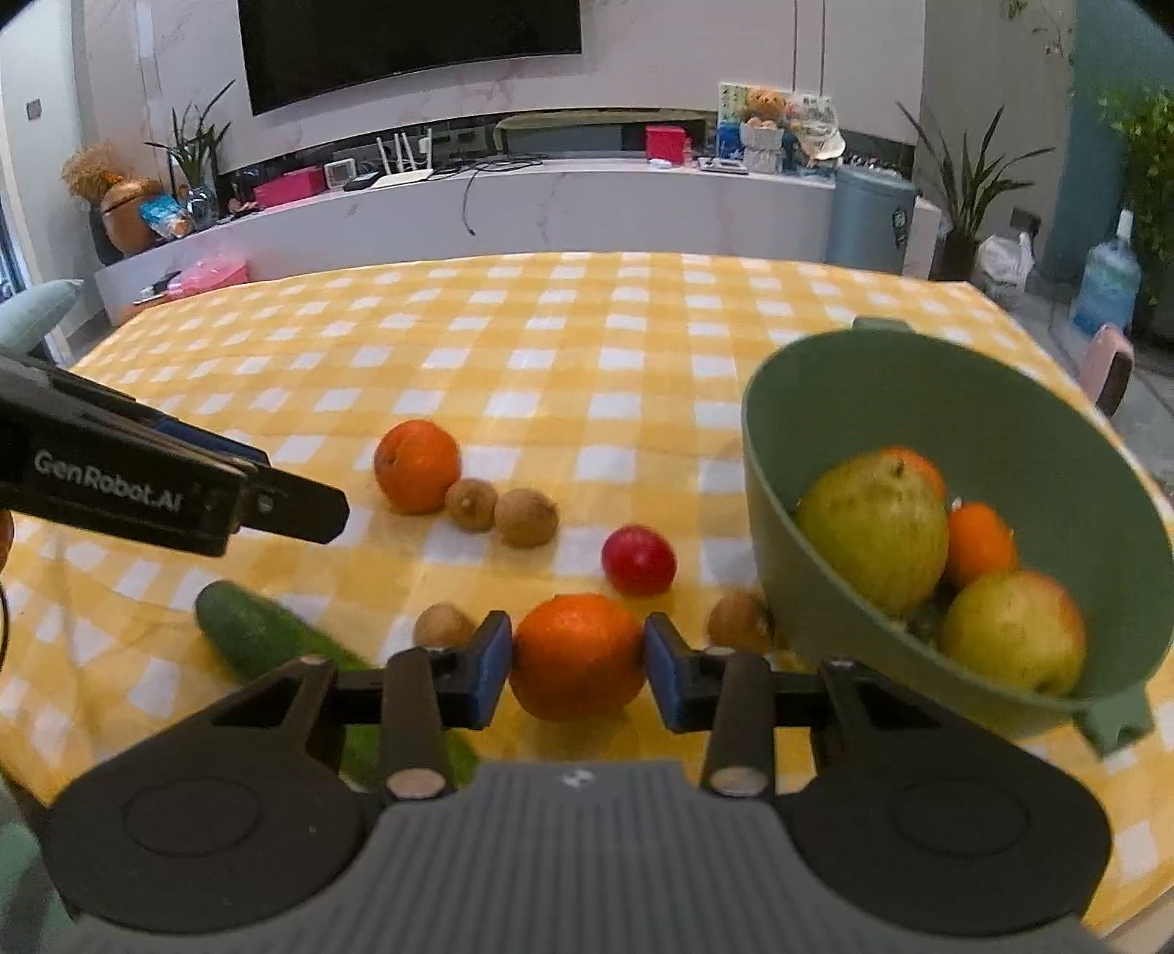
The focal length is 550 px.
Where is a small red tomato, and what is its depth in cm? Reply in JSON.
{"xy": [637, 558], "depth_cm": 21.7}
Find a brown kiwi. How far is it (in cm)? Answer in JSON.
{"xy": [470, 501], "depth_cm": 24.5}
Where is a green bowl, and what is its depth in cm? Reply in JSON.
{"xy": [837, 395], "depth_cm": 23.5}
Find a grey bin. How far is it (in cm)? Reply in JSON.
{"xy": [870, 203], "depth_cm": 121.4}
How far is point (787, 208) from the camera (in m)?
1.459
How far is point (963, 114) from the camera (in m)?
1.274
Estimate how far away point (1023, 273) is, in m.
1.413
